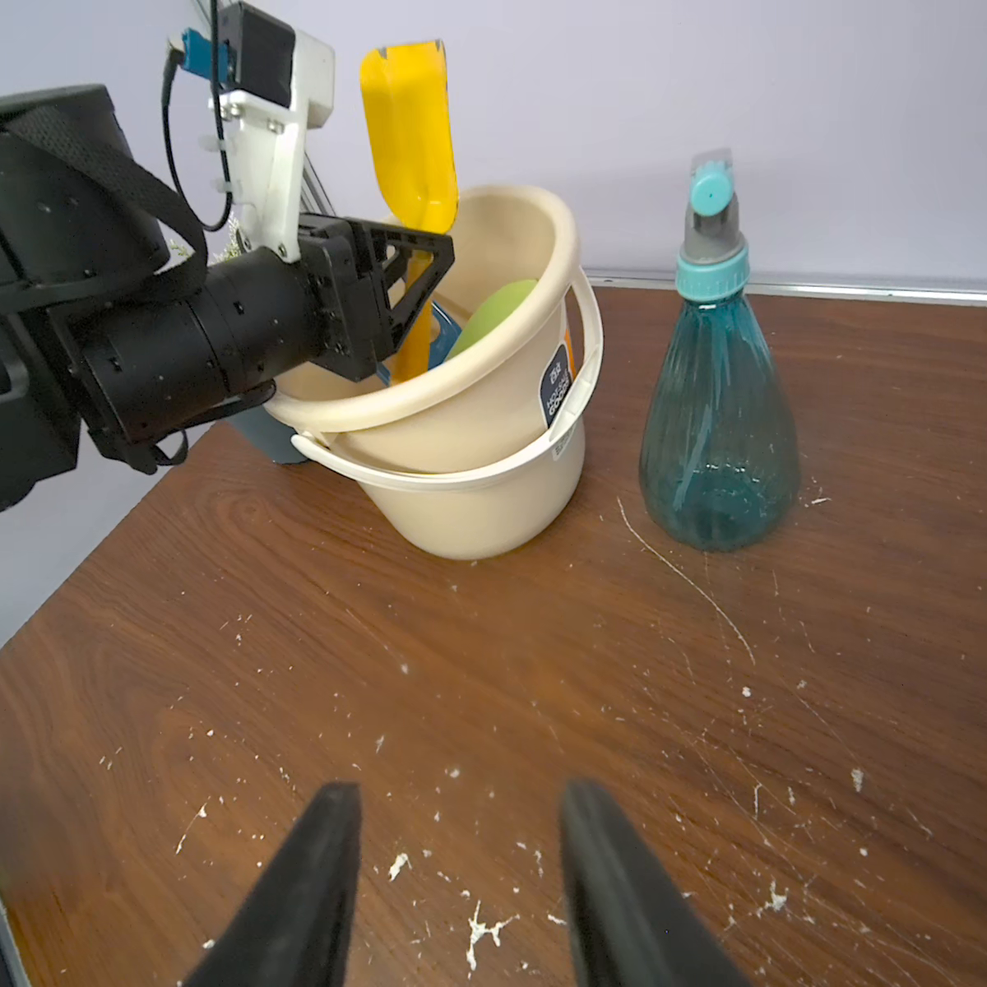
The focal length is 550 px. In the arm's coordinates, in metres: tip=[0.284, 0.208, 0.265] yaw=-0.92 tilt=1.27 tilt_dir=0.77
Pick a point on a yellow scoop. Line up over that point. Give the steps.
Yellow scoop: at (400, 73)
Where the gripper would land: below the picture
Error right in the picture ≈ -0.005 m
Error up in the picture ≈ 0.308 m
Picture right, in the arm's axes = (cos(yaw), sin(yaw)) = (cos(-0.92), sin(-0.92)) = (0.606, -0.796)
Picture up, in the arm's axes = (-sin(yaw), cos(yaw)) = (0.796, 0.606)
Move = error right · picture right + error up · picture up = -0.005 · (0.606, -0.796) + 0.308 · (0.796, 0.606) = (0.242, 0.191) m
Target = tip + move = (0.284, 0.208) + (0.242, 0.191) = (0.526, 0.399) m
Length of the move = √(0.242² + 0.191²) = 0.308 m
Already lined up (within 0.02 m)? 0.308 ≥ 0.02, so no
